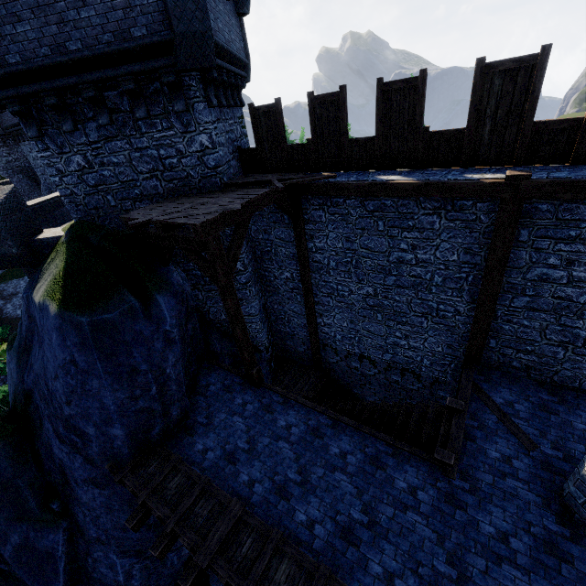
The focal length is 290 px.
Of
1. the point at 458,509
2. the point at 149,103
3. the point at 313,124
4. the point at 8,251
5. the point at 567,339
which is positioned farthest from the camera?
the point at 8,251

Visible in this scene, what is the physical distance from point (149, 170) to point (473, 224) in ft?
27.3

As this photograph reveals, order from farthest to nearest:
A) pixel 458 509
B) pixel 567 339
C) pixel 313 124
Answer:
pixel 313 124, pixel 567 339, pixel 458 509

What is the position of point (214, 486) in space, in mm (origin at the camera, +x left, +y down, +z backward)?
(1718, 4250, -6430)

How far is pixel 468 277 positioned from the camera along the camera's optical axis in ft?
23.4

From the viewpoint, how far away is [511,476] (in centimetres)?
582

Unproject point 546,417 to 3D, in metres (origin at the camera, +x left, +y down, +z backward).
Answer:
(-5.78, 2.85, -6.69)

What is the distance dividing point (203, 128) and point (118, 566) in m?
12.3

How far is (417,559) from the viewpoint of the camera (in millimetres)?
4996

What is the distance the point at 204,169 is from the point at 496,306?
27.2 ft

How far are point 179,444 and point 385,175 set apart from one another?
857 cm

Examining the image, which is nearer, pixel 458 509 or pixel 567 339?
pixel 458 509

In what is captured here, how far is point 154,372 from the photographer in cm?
720

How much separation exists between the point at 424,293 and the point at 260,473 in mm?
6070

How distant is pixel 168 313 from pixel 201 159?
13.7 ft

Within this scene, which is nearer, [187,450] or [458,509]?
[458,509]

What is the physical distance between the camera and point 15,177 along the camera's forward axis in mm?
33438

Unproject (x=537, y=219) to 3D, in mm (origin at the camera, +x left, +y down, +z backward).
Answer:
(-4869, -1465, -5824)

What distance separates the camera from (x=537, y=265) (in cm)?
623

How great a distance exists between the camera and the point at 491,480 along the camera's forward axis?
19.1ft

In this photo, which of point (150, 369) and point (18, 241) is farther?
point (18, 241)

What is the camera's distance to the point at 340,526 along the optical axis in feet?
18.2

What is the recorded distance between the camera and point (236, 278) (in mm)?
9812
